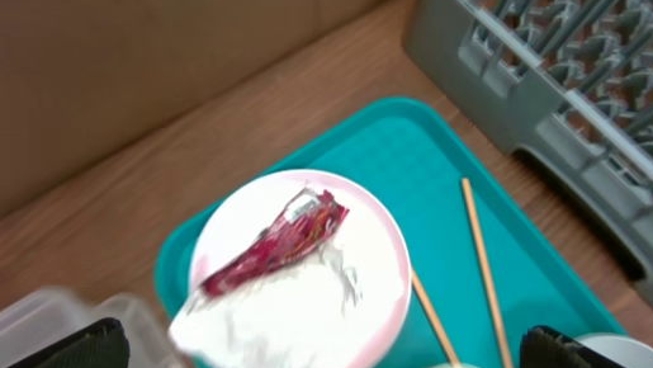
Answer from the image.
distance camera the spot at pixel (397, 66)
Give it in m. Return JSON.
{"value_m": 0.434}

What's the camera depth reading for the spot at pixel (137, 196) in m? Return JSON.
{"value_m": 0.392}

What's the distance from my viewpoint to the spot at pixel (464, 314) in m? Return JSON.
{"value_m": 0.348}

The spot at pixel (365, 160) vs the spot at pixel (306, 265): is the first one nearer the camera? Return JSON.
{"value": false}

